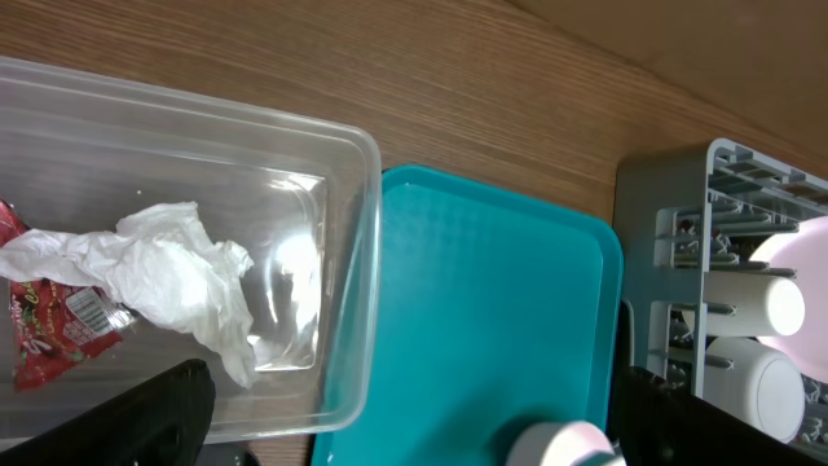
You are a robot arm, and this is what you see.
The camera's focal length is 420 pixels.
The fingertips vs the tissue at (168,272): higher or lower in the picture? Lower.
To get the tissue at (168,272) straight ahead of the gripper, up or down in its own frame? down
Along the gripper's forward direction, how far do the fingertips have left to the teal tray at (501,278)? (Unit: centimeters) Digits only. 28.6
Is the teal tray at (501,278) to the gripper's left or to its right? right
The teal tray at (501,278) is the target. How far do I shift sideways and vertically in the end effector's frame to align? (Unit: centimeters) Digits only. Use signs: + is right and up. (8.5, -15.2)
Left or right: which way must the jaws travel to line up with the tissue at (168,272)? left
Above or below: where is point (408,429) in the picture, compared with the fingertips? Below.
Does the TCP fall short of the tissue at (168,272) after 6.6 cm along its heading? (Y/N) Y.
